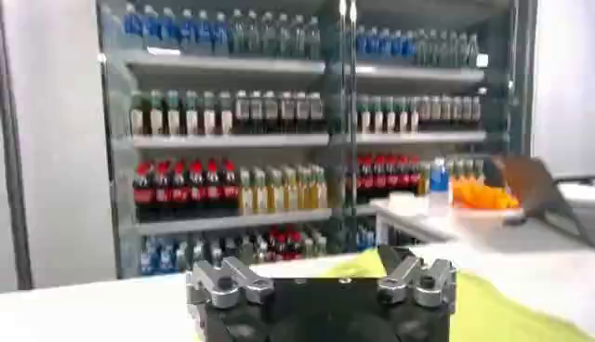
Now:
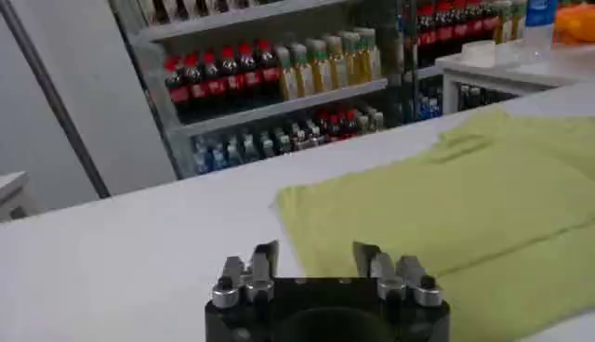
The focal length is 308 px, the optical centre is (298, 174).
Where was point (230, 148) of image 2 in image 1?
[178, 251]
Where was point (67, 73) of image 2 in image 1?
[39, 157]
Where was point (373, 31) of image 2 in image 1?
[322, 169]
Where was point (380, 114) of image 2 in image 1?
[324, 239]
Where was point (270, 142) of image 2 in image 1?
[218, 252]
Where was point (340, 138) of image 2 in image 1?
[286, 256]
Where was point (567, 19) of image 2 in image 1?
[460, 189]
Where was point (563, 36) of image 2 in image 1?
[460, 201]
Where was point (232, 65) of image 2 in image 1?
[198, 178]
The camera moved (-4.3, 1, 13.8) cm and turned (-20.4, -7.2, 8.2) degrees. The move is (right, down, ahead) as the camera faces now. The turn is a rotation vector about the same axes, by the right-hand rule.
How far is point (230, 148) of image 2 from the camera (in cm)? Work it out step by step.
Match in image 1: (178, 251)
Lens distortion: small
Without the rotation = (178, 251) rotated by (20.4, 7.2, -8.2) degrees = (228, 152)
Parallax in y = 152 - 148 = 4 px, too small to triangulate
Estimated depth ≈ 128.0 cm
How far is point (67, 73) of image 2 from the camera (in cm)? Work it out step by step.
Match in image 1: (39, 157)
Lens distortion: small
Without the rotation = (39, 157) rotated by (20.4, 7.2, -8.2) degrees = (78, 82)
Parallax in x = 78 - 67 = 11 px
Pixels from centre = 78 - 298 = -220 px
Depth = (focal length * move right - pixels from centre * move ahead) / parallax = (308 * (-4.3) - (-220) * 13.8) / 11 = (-1324.4 - (-3036)) / 11 = 1711.6 / 11 = 155.6 cm
